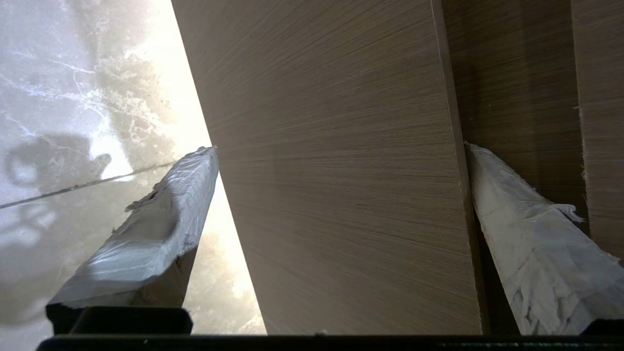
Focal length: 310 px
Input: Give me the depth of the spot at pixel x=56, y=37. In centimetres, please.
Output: 30 cm.
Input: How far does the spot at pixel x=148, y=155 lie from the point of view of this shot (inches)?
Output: 13 in.
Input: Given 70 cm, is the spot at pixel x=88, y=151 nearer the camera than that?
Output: Yep.
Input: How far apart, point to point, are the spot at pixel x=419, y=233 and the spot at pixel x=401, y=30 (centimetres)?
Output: 7 cm.
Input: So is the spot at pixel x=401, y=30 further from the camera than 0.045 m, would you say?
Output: Yep.
